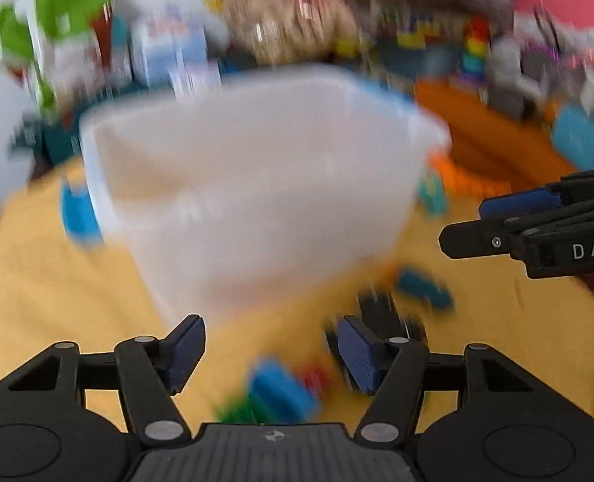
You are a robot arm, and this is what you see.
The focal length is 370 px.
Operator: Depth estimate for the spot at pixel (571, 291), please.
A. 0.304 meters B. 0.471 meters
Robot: A. 0.304 meters
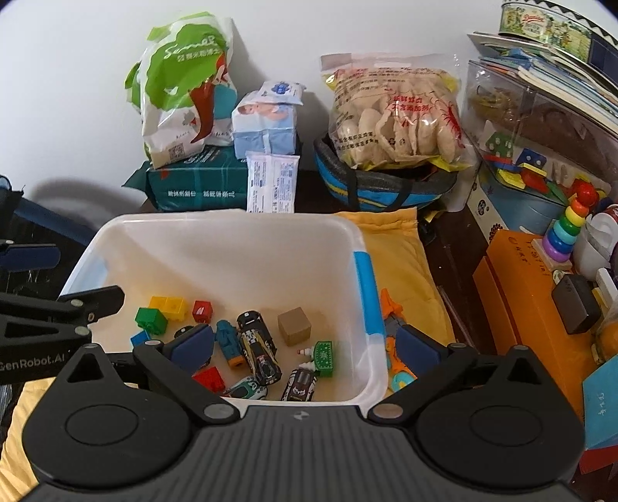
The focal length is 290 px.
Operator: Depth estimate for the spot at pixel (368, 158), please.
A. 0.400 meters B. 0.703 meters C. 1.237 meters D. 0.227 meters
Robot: A. 0.400 meters
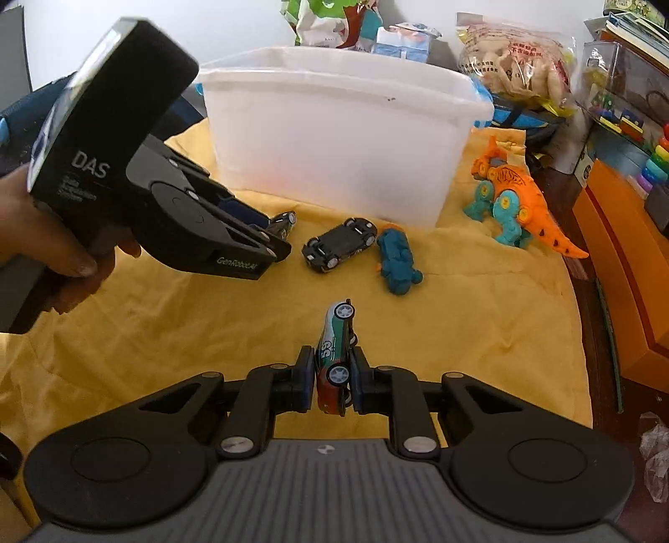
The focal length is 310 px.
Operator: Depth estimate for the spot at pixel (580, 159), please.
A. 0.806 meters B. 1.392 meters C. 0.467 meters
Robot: C. 0.467 meters
